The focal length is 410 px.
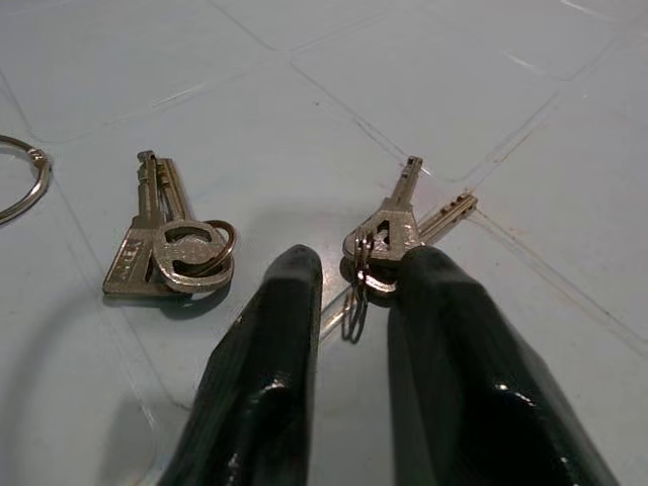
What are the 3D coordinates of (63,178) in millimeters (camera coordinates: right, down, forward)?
(-81, -18, 127)

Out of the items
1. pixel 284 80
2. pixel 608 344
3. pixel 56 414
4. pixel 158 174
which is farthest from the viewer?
pixel 284 80

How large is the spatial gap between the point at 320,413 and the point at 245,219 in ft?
0.192

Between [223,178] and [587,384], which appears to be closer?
[587,384]

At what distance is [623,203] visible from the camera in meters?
0.143

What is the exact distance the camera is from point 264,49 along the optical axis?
0.633ft

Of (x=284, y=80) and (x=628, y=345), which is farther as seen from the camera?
(x=284, y=80)

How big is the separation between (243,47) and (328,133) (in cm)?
7.5

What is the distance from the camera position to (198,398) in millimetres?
69

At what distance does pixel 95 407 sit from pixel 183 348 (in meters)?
0.020

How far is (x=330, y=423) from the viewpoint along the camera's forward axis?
87mm

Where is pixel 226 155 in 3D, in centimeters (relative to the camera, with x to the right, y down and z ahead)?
(-3.4, -2.8, 14.0)

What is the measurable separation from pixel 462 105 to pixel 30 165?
0.525 ft

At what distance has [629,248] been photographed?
0.129 metres

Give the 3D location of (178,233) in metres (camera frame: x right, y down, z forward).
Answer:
(-0.040, -0.001, 0.114)

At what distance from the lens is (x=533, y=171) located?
0.490ft

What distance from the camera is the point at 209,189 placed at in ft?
0.420

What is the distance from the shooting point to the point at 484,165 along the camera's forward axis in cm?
14.9

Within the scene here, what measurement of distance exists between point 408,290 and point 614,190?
9.5 centimetres

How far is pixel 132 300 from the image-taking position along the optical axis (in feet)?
0.336

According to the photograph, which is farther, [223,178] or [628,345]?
[223,178]

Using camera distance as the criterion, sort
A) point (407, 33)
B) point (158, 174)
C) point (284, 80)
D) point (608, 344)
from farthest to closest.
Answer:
point (407, 33) → point (284, 80) → point (158, 174) → point (608, 344)

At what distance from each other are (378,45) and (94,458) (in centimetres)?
20.0
